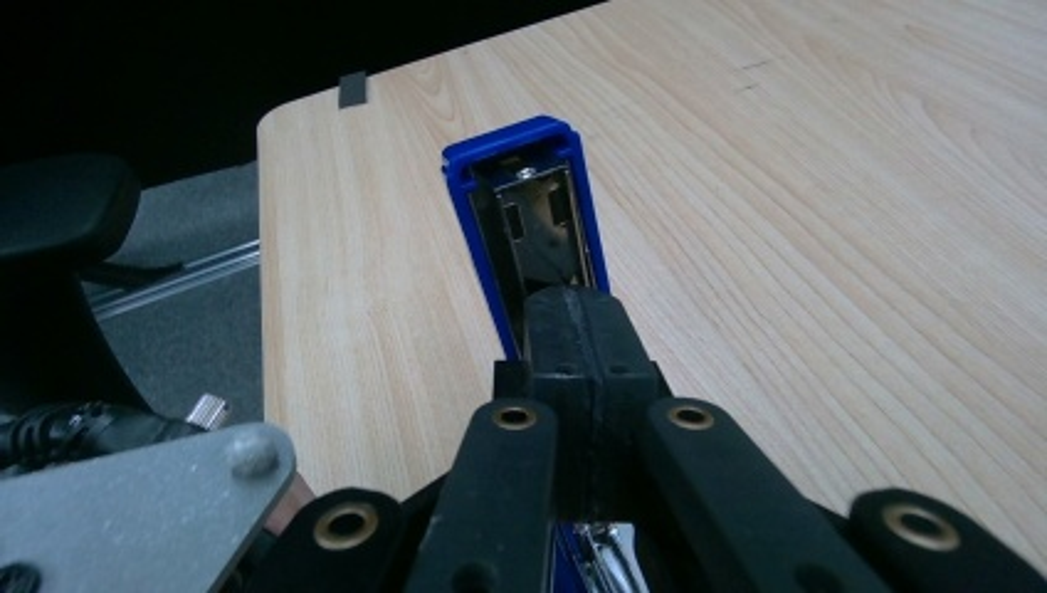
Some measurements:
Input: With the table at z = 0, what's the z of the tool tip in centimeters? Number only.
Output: 9.2
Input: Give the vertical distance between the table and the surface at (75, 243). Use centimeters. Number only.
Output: 3.8
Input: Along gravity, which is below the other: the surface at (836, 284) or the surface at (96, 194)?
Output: surface at (836, 284)
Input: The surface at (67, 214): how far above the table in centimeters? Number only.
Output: 4.2
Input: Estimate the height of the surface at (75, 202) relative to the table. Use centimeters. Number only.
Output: 4.2
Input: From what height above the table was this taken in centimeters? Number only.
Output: 18.2
